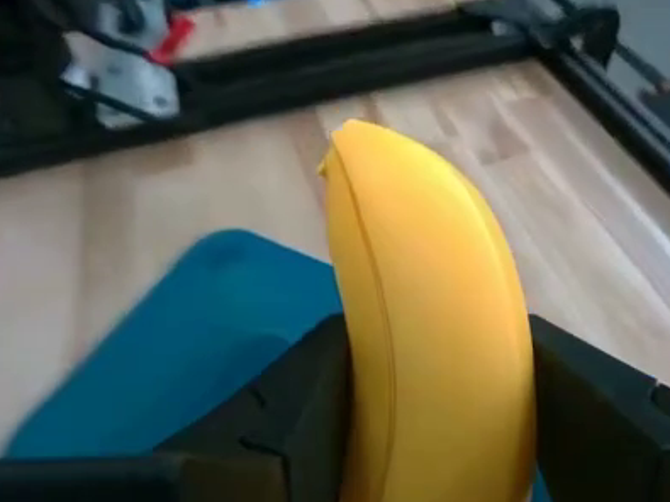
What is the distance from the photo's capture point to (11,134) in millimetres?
396

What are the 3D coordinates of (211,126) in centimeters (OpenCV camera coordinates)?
(-8.8, -9.1, 41.1)

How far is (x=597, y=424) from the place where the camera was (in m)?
0.07

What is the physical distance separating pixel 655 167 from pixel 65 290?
36.9 cm

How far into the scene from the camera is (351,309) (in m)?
0.09

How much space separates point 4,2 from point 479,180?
290 mm

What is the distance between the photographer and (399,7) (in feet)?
1.68

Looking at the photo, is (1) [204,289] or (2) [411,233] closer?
(2) [411,233]

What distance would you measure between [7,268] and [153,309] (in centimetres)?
15.9

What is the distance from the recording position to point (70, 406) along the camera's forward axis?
0.699ft

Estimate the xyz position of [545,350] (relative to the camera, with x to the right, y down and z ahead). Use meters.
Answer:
(0.036, 0.017, 0.090)

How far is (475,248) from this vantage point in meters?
0.09

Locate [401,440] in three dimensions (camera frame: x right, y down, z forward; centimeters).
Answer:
(1.0, 2.7, 8.0)

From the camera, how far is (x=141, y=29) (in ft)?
1.53

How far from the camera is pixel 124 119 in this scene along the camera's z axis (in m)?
0.39

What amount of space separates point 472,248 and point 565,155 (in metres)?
0.32

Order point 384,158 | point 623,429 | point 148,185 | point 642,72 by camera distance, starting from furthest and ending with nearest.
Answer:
point 642,72 > point 148,185 > point 384,158 > point 623,429

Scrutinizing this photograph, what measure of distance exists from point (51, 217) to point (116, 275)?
0.07m

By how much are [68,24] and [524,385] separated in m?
0.36

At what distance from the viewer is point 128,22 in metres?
0.46

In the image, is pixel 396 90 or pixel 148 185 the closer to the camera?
pixel 148 185

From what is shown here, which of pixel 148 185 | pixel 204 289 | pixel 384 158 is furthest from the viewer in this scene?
pixel 148 185

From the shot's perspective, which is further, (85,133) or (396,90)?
(396,90)
